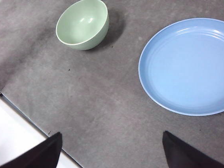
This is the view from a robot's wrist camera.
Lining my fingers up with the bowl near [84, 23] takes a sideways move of seventy-six millimetres to the left.
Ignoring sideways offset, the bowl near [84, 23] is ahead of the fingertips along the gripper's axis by four hundred twelve millimetres.
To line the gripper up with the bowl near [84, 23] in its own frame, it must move seventy-six millimetres up.
